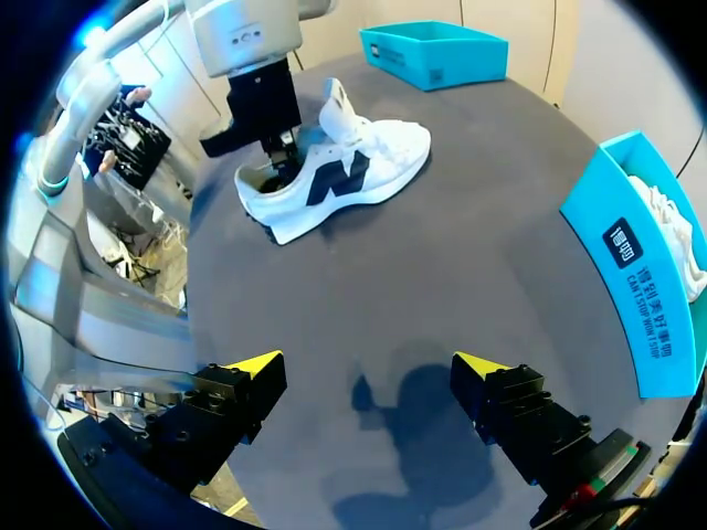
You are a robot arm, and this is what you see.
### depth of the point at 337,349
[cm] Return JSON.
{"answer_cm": 26}

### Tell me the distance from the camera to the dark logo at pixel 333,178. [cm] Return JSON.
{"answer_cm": 28}

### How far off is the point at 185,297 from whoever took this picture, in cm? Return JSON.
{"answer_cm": 91}

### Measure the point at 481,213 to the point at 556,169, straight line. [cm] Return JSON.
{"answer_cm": 21}

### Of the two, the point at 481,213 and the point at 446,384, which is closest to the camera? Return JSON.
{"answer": "point at 446,384"}

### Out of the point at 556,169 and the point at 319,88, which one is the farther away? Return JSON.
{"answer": "point at 319,88"}

